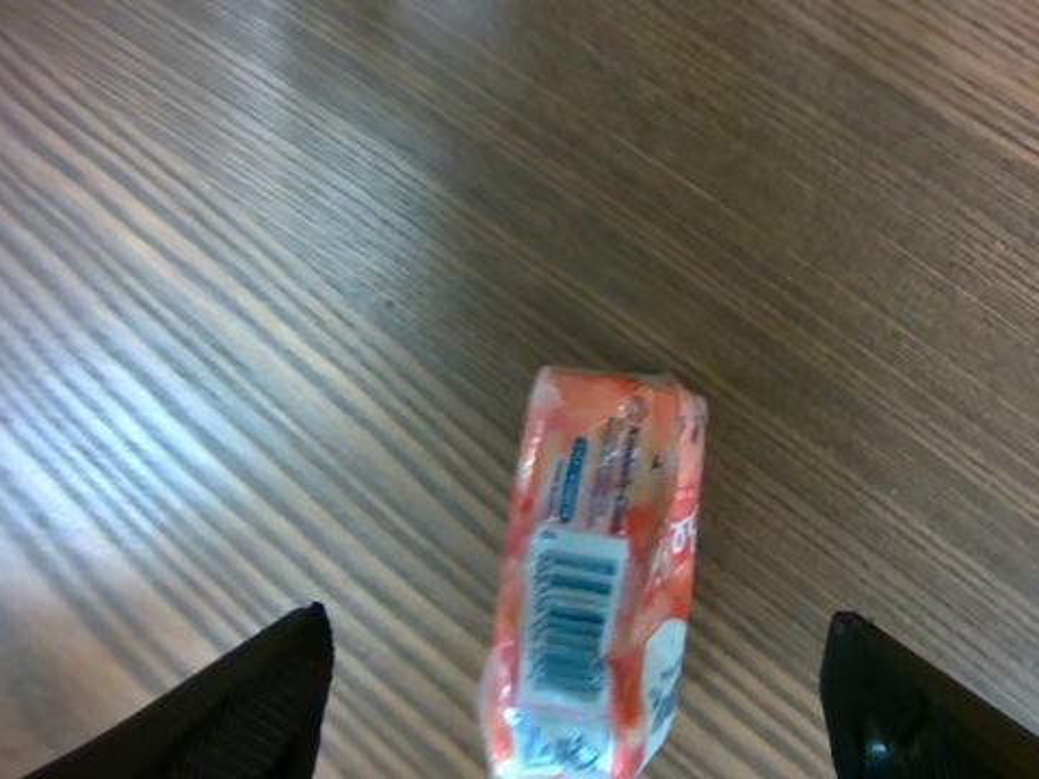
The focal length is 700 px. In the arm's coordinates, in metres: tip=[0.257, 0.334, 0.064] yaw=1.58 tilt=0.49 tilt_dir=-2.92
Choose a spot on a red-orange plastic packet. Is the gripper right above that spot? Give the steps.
Red-orange plastic packet: pixel (585, 663)
Spot straight below the gripper: (590, 599)
Error right in the picture ≈ -0.001 m
Error up in the picture ≈ -0.011 m
Picture right, in the arm's axes = (cos(yaw), sin(yaw)) = (cos(1.58), sin(1.58)) = (-0.009, 1.000)
Picture up, in the arm's axes = (-sin(yaw), cos(yaw)) = (-1.000, -0.009)
Move = error right × picture right + error up × picture up = -0.001 × (-0.009, 1.000) + (-0.011) × (-1.000, -0.009) = (0.011, -0.001) m
Target = tip + move = (0.257, 0.334) + (0.011, -0.001) = (0.268, 0.333) m
Distance to move = √(0.011² + (-0.001)²) = 0.011 m
Lined up (within 0.02 m)? 0.011 < 0.02, so yes
